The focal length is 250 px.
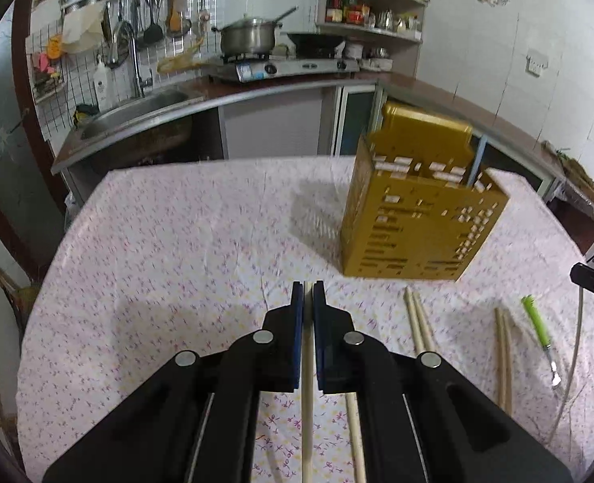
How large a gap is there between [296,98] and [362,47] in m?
1.016

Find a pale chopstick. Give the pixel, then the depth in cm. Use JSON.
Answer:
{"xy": [307, 415], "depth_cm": 9.4}

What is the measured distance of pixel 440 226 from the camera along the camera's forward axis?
0.679 ft

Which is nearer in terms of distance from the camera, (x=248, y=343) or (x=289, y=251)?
(x=248, y=343)

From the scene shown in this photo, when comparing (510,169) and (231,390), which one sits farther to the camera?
(510,169)

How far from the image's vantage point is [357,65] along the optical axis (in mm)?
1063

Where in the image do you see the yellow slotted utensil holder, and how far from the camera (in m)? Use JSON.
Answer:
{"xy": [420, 222], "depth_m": 0.206}

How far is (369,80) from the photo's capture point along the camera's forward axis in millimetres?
1085

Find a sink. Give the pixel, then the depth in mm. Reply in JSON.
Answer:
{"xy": [138, 109], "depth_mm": 802}

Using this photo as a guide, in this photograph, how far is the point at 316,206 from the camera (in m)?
0.341

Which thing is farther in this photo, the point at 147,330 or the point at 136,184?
the point at 136,184

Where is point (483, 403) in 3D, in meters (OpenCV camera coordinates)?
(0.050, 0.045, 0.042)

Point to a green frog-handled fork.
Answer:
[539,334]

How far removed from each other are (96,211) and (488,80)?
195.4 centimetres

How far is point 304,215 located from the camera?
327 mm

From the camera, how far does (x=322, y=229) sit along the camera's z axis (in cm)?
31.1

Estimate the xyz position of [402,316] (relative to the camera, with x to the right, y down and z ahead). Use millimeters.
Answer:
(109, 79, 235)

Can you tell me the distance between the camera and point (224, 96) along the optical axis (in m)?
0.722

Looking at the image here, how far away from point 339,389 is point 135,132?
0.828m

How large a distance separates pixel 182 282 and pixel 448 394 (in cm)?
25.9

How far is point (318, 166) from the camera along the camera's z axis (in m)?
0.414
